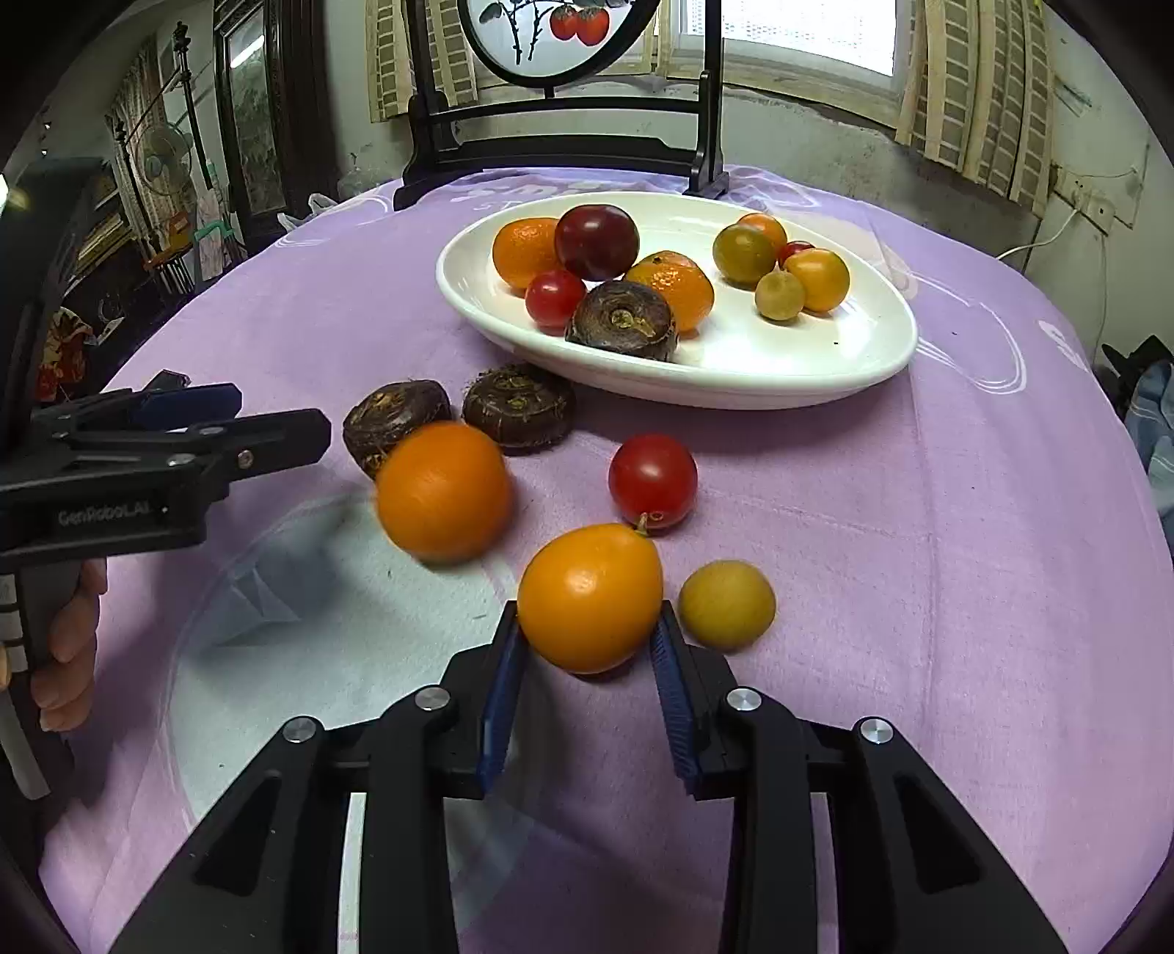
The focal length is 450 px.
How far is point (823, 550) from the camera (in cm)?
14.0
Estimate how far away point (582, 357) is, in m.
0.138
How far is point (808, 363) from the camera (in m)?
0.190
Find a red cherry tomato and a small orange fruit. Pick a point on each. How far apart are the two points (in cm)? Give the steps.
Red cherry tomato: pixel (654, 472), depth ≈ 13.4 cm
Small orange fruit: pixel (442, 488), depth ≈ 12.4 cm
Offset across the image ≈ 6.1 cm
Depth offset = 13.4 − 12.4 = 1.0 cm
Total distance = √(offset across the image² + depth offset²) = √(6.1² + 1.0²) = 6.2 cm
